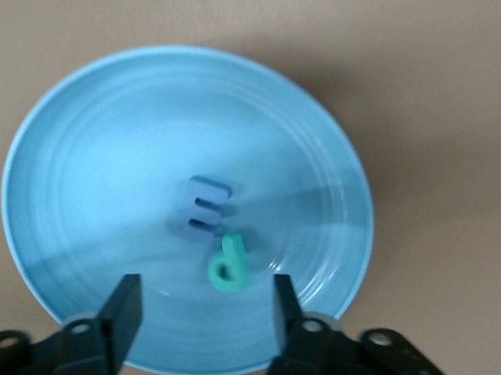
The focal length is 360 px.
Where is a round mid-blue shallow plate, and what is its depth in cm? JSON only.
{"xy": [105, 155], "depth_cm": 20.1}
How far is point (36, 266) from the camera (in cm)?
20.8
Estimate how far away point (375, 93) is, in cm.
18.6
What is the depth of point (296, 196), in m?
0.199
